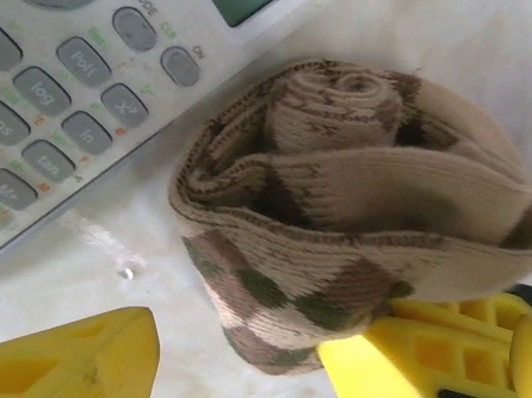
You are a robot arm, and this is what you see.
If a flashlight at the rolled argyle sock at (351,219) were aimed straight at the calculator at (100,29), which way across the photo would its beam point, right or left?
Answer:
Left
A point further along the ray from the rolled argyle sock at (351,219) past the calculator at (100,29) lies on which side of the calculator at (100,29), right or left?
Answer:
Left
Suppose the photo is turned upside down. Does the calculator at (100,29) end up nearer the bottom than the rolled argyle sock at (351,219)?
Answer:
Yes
If the items were listed from top to bottom as they appear in the image, would the calculator at (100,29) come after the rolled argyle sock at (351,219)?
Answer:
No
